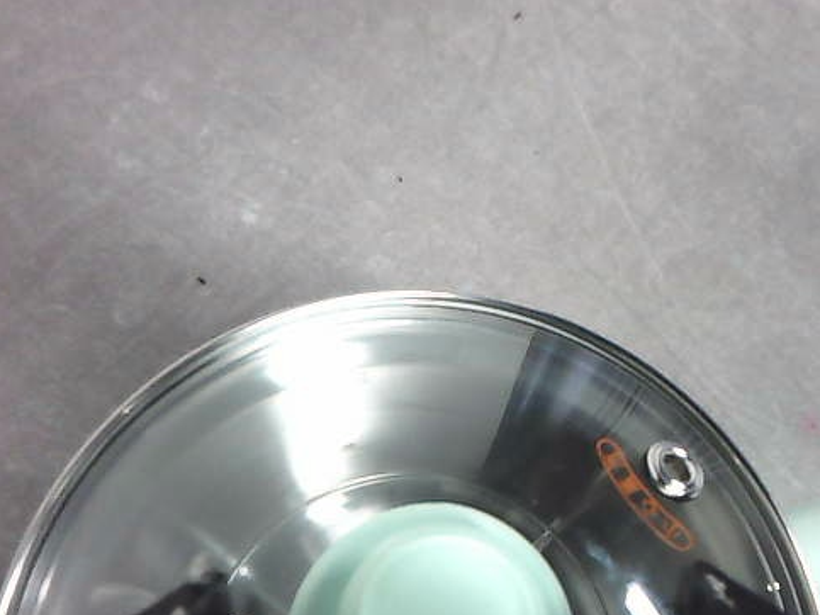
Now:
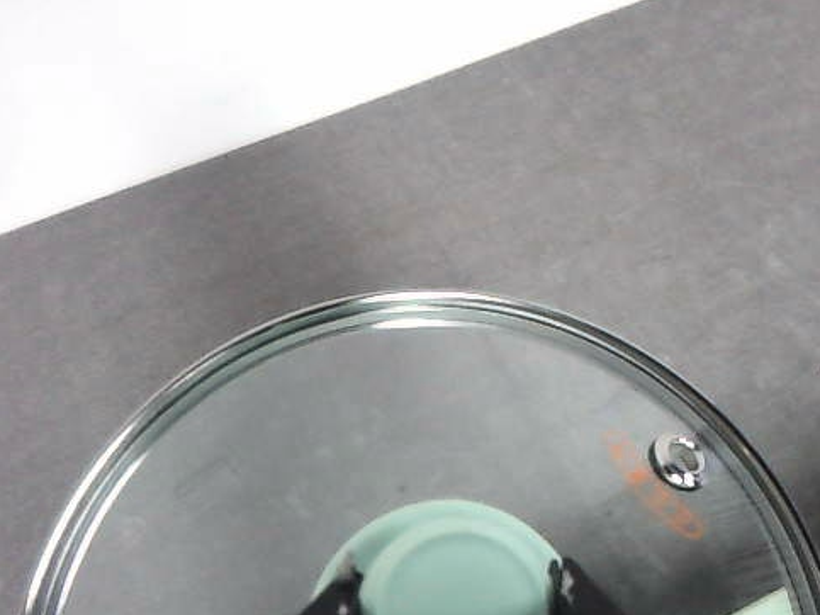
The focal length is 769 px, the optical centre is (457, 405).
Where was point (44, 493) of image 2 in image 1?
out of view
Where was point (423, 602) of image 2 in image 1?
moved
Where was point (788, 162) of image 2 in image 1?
[135, 34]
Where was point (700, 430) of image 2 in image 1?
moved
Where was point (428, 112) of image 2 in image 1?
out of view
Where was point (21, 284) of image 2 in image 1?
out of view
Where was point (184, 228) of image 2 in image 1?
out of view
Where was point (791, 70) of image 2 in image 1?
out of view
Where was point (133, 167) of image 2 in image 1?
out of view
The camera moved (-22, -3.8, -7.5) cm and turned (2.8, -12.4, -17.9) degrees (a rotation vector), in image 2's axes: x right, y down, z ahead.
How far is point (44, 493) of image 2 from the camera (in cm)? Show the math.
Same point in image 1: out of view, so can't triangulate
Depth by eye ≈ 38.5 cm
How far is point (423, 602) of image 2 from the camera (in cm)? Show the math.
Same point in image 1: it moved, so can't triangulate
Depth by eye ≈ 10.7 cm
